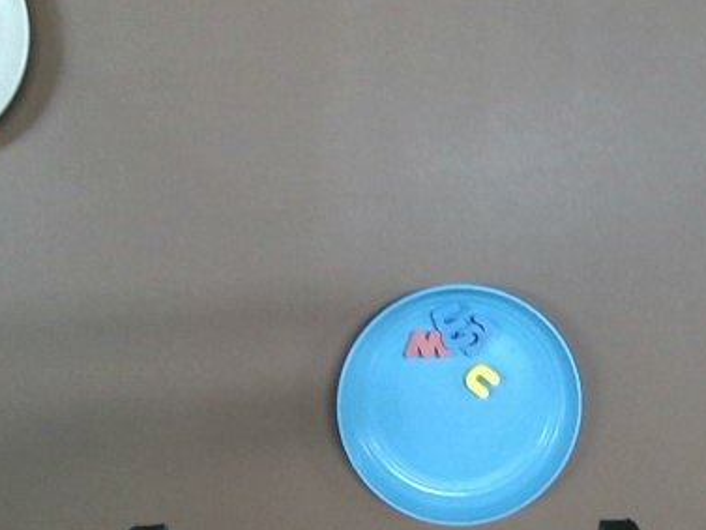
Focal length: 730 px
Q: How far is pixel (21, 191) away from pixel (308, 62) in centimetres? Tell me briefly.
A: From pixel (21, 191) to pixel (308, 62) it is 25.6 cm.
Q: If you stretched a string from pixel (23, 154) straight to pixel (579, 420), how long would it be in centimetres? Tell me briefly.
A: The direct distance between pixel (23, 154) and pixel (579, 420) works out to 50.0 cm.
Q: Please report the distance between the lens and pixel (111, 381). [centimetres] Tell me briefly.
A: Pixel (111, 381) lies at roughly 62.3 cm from the camera.
Q: Tell me how far into the scene pixel (579, 420) sits, measured from the camera. [centimetres] Tell me briefly.
A: The z-distance from the camera to pixel (579, 420) is 57.1 cm.
